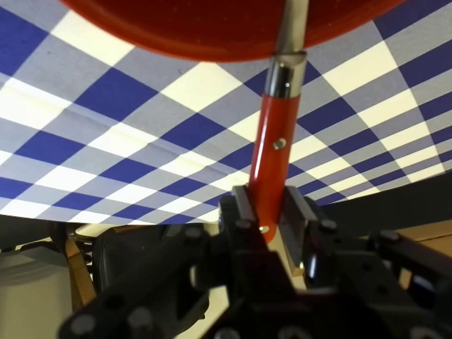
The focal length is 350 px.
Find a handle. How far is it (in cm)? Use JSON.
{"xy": [278, 108], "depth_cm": 13.1}
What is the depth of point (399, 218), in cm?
96.4
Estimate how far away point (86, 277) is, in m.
0.949
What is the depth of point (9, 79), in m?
0.214
